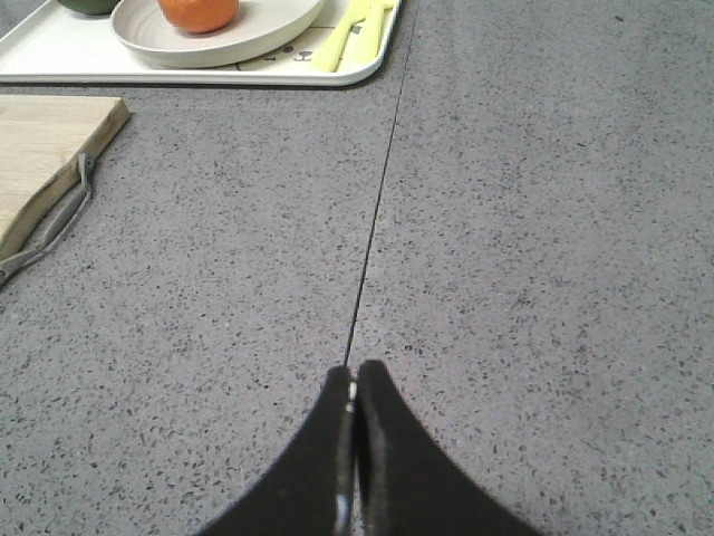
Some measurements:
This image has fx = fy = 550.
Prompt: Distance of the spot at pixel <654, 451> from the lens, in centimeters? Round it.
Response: The spot at pixel <654, 451> sits about 23cm away.

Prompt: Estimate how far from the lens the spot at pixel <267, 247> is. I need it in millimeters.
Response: Roughly 327mm from the viewpoint.

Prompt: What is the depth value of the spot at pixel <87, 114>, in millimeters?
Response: The camera is 417mm from the spot at pixel <87, 114>.

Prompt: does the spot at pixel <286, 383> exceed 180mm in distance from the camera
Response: Yes

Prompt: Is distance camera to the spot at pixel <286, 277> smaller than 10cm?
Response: No

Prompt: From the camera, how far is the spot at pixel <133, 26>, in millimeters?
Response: I'd say 522mm.

